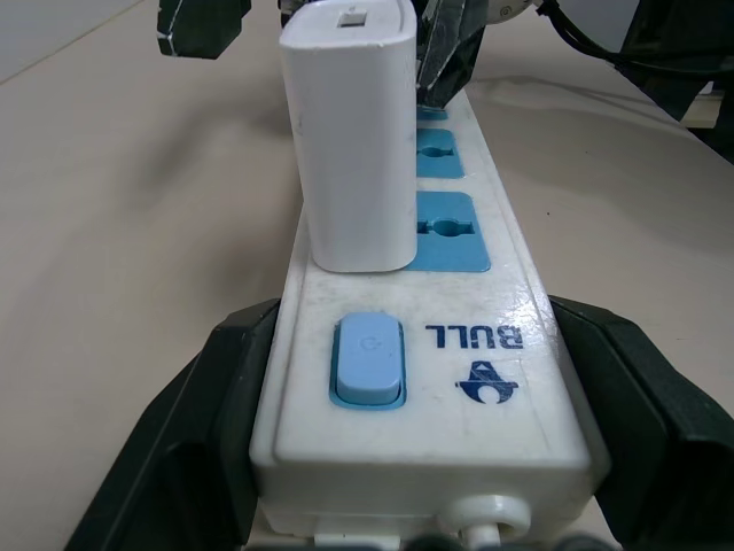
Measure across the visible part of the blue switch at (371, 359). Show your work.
Physical span ≈ 1.2 cm
Endpoints: (334, 359), (404, 359)
Apparent span = 404 − 334 = 70 px
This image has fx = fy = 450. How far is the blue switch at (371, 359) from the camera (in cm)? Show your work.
Distance from the camera = focal length × physical span ÷ apparent span = 450 × 1.2 ÷ 70 = 7.7 cm
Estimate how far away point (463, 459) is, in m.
0.066
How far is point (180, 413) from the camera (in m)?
0.062
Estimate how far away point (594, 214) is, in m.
0.172
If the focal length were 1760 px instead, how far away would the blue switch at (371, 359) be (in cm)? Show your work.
Distance from the camera = focal length × physical span ÷ apparent span = 1760 × 1.2 ÷ 70 = 30.2 cm
